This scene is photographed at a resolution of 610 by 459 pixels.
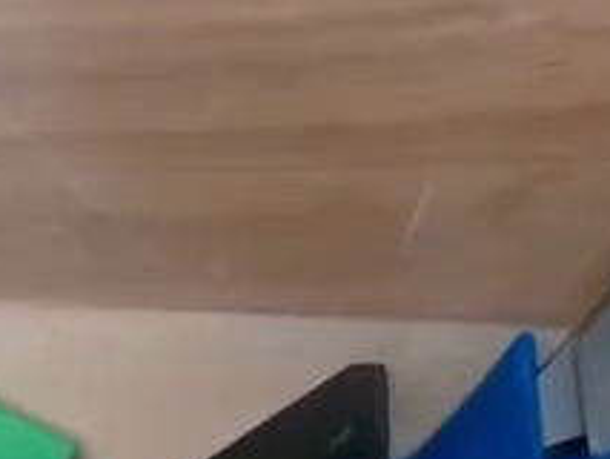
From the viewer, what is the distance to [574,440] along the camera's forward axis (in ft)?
0.345

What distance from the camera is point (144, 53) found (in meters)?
0.099

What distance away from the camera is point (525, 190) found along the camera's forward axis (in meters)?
0.097

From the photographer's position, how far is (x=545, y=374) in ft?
0.338

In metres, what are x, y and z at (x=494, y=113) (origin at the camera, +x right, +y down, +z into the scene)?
(0.020, -0.012, 0.094)

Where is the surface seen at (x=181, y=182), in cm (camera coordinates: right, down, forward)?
(-1.3, -0.5, 10.5)

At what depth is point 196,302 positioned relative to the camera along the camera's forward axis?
11.2 centimetres

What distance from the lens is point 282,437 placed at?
84mm

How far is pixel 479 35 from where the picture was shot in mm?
91

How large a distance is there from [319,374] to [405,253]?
0.066 ft

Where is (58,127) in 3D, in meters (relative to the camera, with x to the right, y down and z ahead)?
(-0.025, -0.011, 0.105)

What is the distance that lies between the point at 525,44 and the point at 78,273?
0.058m

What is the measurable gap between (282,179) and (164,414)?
1.46 inches

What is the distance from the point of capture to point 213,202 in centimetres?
10.6

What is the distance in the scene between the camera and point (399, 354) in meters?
0.110
